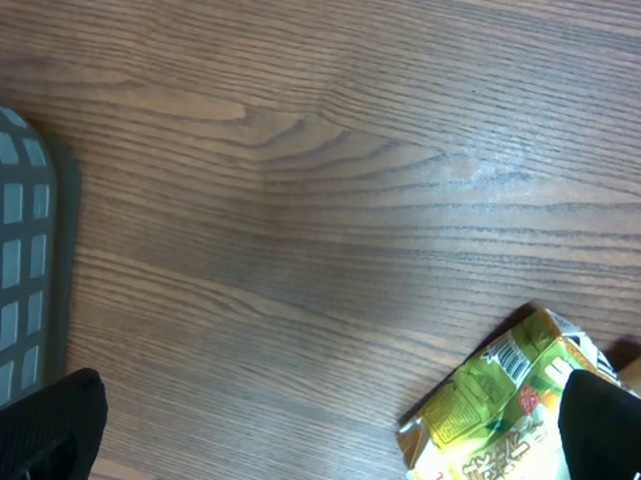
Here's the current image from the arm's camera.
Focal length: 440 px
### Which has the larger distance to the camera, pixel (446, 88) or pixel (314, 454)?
pixel (314, 454)

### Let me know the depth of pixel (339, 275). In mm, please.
296

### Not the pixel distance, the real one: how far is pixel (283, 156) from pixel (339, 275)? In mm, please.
89

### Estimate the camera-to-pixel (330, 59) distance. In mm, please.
280

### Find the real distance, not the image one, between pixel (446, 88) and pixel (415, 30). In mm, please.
41

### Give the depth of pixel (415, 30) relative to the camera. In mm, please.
271

